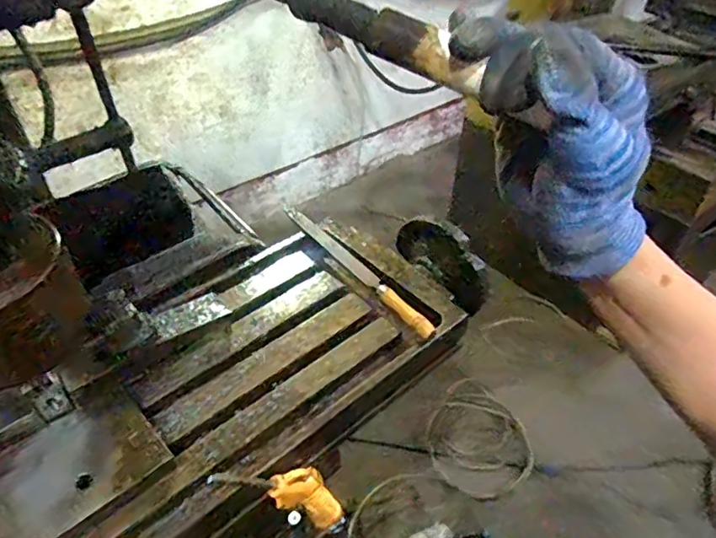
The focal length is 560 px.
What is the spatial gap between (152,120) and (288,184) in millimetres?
678

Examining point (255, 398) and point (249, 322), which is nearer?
point (255, 398)

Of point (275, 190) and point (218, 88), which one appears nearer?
point (218, 88)

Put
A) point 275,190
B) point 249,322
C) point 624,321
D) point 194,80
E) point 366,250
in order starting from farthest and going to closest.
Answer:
point 275,190
point 194,80
point 366,250
point 249,322
point 624,321

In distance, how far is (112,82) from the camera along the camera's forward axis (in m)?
1.533

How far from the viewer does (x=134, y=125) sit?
1.654m

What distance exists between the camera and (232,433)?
511 mm

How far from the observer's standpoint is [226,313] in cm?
58.5

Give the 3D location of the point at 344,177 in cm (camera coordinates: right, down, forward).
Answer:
(-5.6, -39.3, 238.7)

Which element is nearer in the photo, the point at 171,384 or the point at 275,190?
the point at 171,384

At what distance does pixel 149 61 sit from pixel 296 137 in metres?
0.683

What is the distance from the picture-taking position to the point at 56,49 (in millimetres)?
1387

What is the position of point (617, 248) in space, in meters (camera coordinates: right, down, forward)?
(0.129, -0.010, 0.276)

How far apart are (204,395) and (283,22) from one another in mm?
1587

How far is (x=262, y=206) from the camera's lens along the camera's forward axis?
2183mm

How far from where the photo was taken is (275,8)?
1.764 meters

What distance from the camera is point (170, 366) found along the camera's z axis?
21.79 inches

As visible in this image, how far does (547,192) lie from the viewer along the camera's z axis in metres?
0.263

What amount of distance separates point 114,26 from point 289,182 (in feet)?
2.984

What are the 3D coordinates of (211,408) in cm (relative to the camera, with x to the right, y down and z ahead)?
(-13.8, 13.1, 52.3)

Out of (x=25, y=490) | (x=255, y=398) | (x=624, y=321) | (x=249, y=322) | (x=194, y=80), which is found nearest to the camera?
(x=624, y=321)

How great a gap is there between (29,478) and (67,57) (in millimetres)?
1291

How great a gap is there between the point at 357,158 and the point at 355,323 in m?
1.815
